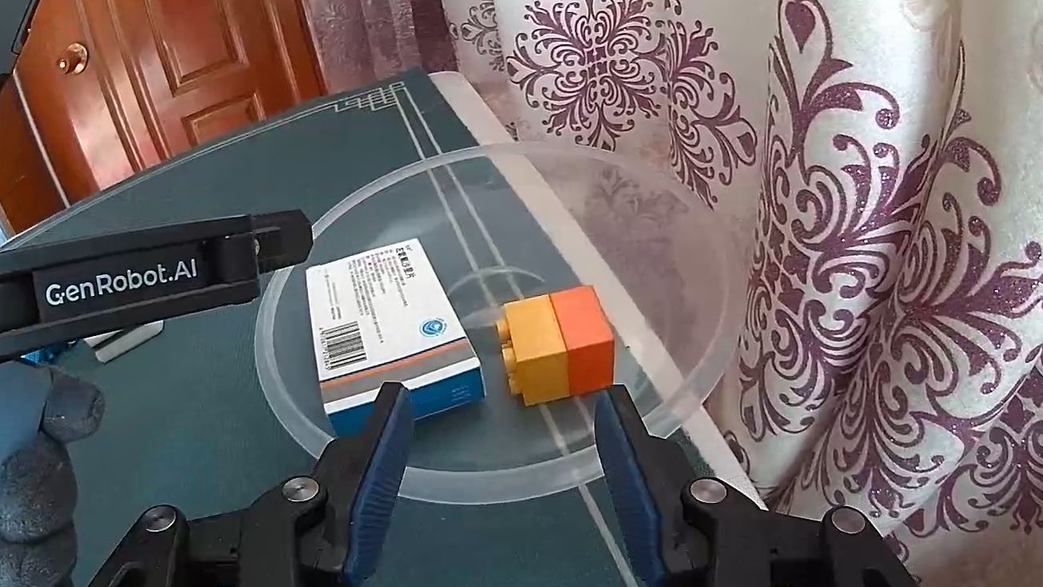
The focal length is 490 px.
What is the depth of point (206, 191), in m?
0.420
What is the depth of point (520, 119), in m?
0.350
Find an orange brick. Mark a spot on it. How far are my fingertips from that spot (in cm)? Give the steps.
Where the fingertips would meet: pixel (506, 401), depth ≈ 12.9 cm
Orange brick: pixel (586, 332), depth ≈ 18.5 cm
Forward = object depth − fingertip depth = 18.5 − 12.9 = 5.6 cm
Right of the fingertips ≈ 3.1 cm
Down from the fingertips ≈ -1.1 cm
Total distance = √(forward² + right² + down²) = √(5.6² + 3.1² + (-1.1)²) = 6.5 cm
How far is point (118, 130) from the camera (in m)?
0.847
